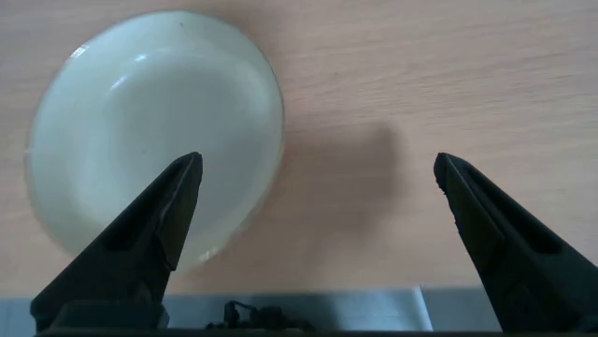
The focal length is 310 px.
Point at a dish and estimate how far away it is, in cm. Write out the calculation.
Location: (154, 131)
Edge pixels: (36, 117), (281, 157)
Apparent span = √((281 − 36)² + (157 − 117)²) = 248 px
True span ≈ 14.1 cm
Depth = focal length × true span / apparent span = 310 × 14.1 / 248 = 17.6 cm
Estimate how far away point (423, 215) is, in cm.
15.2
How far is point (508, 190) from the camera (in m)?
0.15
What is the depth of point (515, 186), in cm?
15.1
